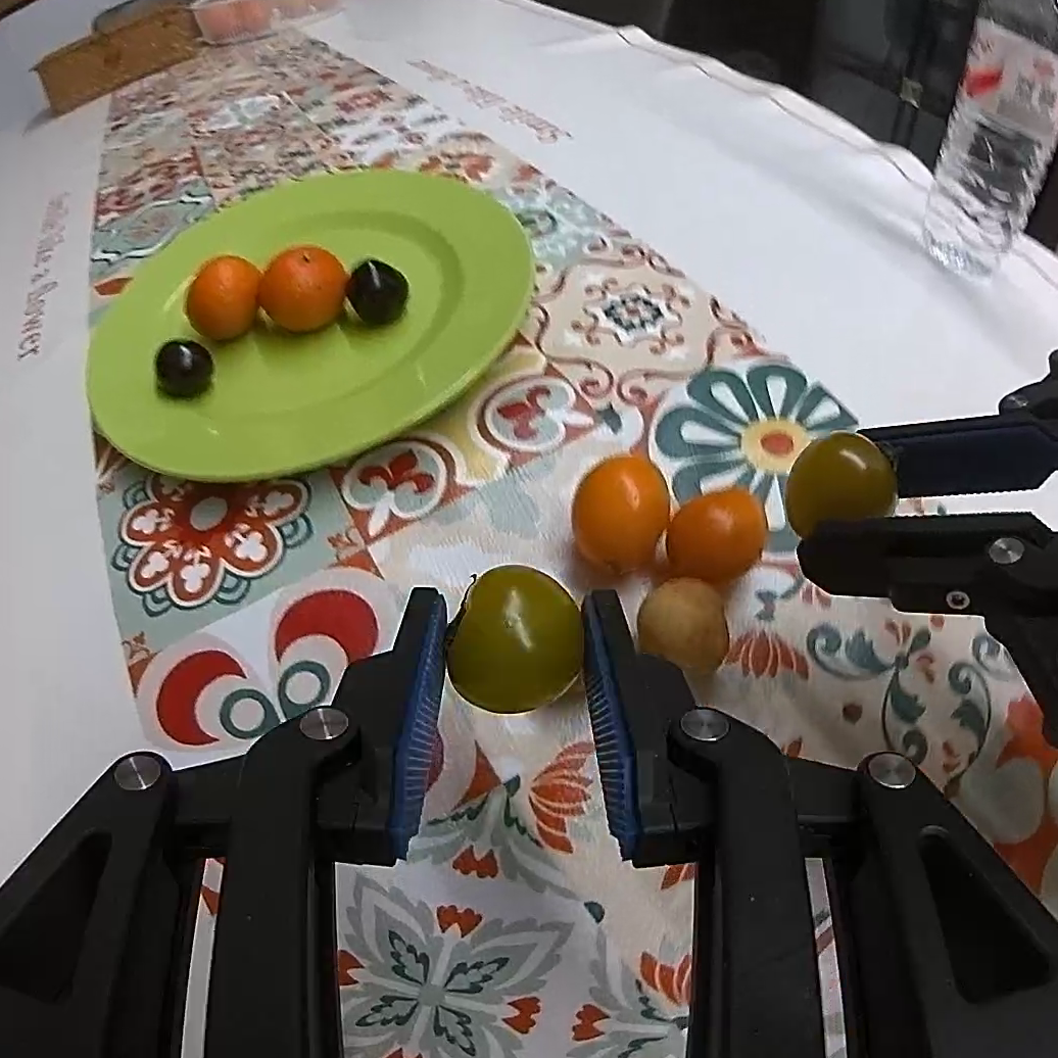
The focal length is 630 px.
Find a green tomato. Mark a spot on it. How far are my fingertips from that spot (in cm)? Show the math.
Where the fingertips would meet: pixel (511, 611), depth ≈ 13.1 cm
Green tomato: pixel (517, 645), depth ≈ 10.7 cm
Ahead = object depth - fingertip depth = 10.7 - 13.1 = -2.4 cm
Right of the fingertips ≈ 0.1 cm
Down from the fingertips ≈ 0.0 cm
Straight-line distance = √(ahead² + right² + down²) = √((-2.4)² + 0.1² + 0.0²) = 2.4 cm
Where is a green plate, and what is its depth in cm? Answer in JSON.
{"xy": [290, 401], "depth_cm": 24.5}
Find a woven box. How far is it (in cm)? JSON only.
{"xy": [86, 69], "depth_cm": 64.8}
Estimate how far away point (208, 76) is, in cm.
62.5
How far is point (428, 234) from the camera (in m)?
0.31
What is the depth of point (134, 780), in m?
0.06
